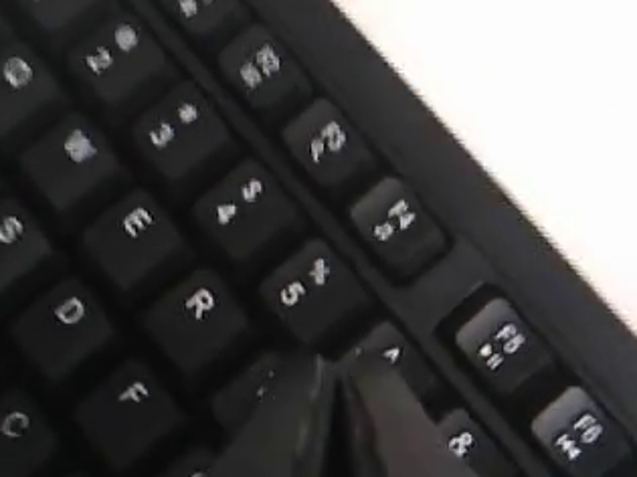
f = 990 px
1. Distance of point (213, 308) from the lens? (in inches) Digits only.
7
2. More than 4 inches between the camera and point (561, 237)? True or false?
true
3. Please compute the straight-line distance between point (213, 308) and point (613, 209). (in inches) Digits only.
3
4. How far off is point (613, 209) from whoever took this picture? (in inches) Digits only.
8
